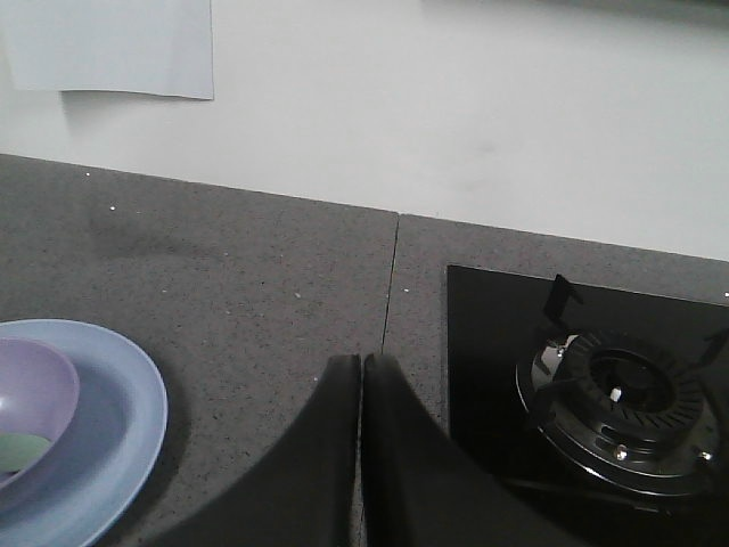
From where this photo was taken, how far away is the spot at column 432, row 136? Roughly 66.0 centimetres
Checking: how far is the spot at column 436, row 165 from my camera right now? Roughly 68.1 centimetres
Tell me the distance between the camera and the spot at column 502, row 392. Roughly 49.1 centimetres
